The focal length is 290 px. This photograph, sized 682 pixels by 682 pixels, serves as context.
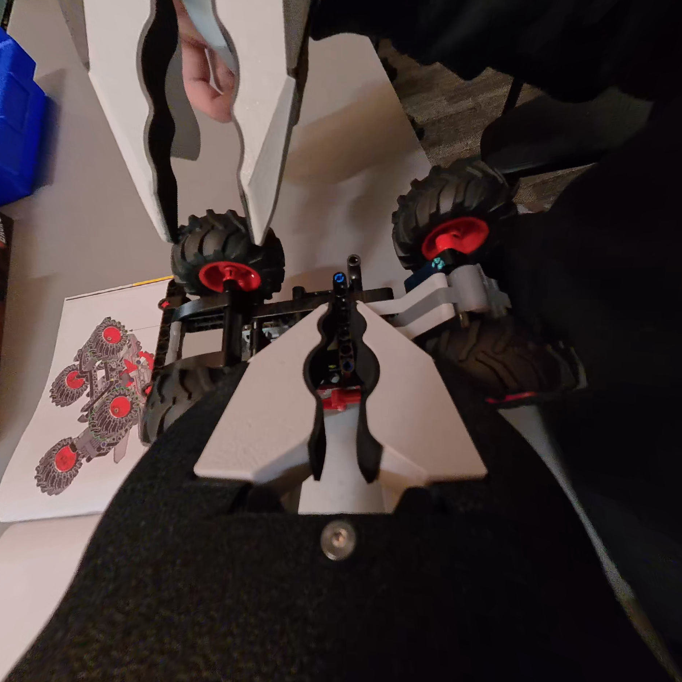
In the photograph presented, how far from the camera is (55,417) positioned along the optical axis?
0.241m

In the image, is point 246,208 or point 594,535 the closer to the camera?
point 246,208

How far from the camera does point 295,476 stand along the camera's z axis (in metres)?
0.071

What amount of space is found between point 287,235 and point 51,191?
0.306m

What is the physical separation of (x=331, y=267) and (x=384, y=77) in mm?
222

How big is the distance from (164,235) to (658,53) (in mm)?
333

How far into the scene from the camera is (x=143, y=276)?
277 mm

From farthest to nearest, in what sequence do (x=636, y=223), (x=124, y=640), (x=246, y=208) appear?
(x=636, y=223) → (x=246, y=208) → (x=124, y=640)

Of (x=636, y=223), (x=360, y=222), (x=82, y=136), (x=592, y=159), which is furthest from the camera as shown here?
(x=82, y=136)

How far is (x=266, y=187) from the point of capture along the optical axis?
12.4cm

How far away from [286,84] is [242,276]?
0.260ft

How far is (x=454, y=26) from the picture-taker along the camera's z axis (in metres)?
0.183

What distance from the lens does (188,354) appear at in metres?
0.202

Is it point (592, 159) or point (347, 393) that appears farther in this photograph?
point (592, 159)

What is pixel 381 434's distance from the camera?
0.239 ft

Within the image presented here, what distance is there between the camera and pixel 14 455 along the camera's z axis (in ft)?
0.750

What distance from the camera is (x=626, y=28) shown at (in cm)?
18.8

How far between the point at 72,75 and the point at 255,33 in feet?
1.703

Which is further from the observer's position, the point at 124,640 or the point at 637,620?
the point at 637,620

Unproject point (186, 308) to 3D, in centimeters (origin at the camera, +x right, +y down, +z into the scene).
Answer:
(-7.9, -1.7, 15.0)

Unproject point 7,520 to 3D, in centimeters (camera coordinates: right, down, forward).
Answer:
(-24.2, 13.0, 21.3)

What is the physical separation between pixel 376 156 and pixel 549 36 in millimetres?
135

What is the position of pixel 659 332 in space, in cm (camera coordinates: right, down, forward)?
(14.2, -0.4, 13.0)
